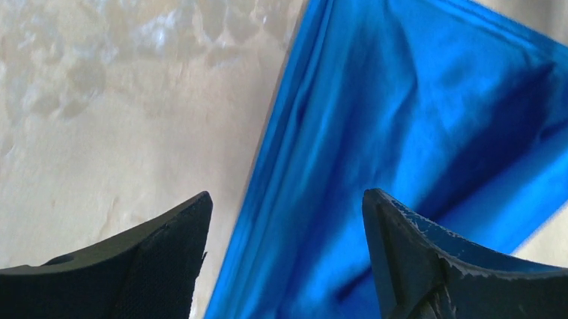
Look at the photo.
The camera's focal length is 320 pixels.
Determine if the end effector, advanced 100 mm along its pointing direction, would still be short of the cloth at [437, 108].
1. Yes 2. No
2
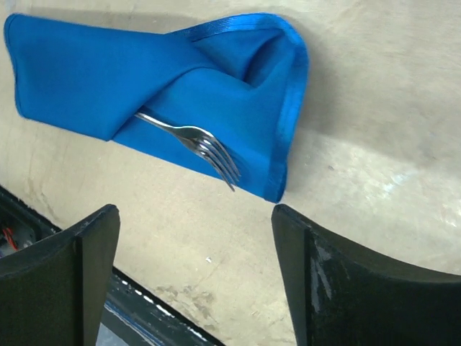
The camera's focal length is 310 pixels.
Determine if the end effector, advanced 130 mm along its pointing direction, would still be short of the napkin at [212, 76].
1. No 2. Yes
1
